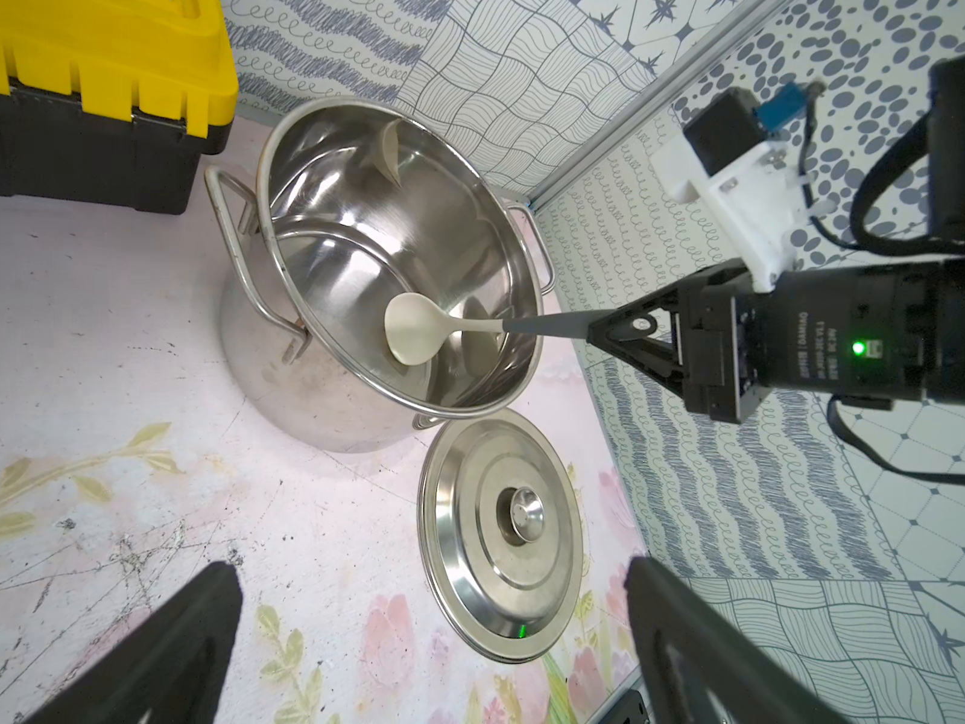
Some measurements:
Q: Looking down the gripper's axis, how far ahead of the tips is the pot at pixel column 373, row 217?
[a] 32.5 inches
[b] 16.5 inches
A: [b]
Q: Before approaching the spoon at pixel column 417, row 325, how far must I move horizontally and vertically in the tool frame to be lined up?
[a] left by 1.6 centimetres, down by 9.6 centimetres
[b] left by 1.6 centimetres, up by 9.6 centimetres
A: [a]
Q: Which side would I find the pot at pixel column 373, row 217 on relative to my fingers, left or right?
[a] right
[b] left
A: [b]
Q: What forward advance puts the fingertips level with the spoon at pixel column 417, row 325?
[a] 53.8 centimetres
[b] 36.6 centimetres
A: [b]
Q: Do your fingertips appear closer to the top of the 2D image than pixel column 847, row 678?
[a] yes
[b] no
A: [a]
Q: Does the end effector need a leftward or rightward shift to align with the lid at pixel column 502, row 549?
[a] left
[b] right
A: [b]
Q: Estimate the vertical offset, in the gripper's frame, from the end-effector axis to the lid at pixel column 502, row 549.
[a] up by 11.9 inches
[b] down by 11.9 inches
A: [b]
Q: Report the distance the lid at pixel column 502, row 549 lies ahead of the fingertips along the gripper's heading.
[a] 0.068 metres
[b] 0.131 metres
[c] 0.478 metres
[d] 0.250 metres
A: [d]
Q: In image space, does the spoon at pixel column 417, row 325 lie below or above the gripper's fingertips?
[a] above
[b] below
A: [a]
